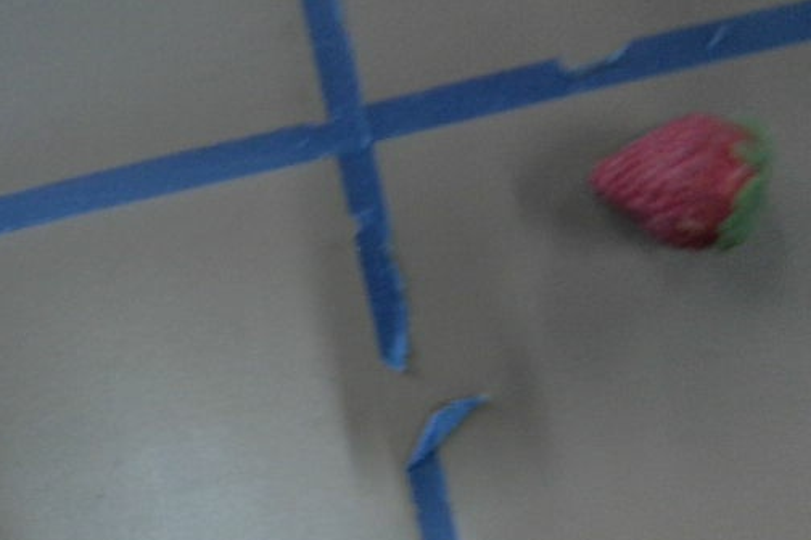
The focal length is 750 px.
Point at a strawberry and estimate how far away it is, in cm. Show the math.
Position in the image: (687, 180)
Opposite edges: (610, 155), (760, 201)
Size in pixels = √((760 − 610)² + (201 − 155)²) = 157 px
Physical size ≈ 3.3 cm
Depth = focal length × physical size ÷ size in pixels = 750 × 3.3 ÷ 157 = 15.8 cm
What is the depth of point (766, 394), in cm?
18.7
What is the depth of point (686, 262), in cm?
18.6
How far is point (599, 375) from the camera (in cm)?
19.0
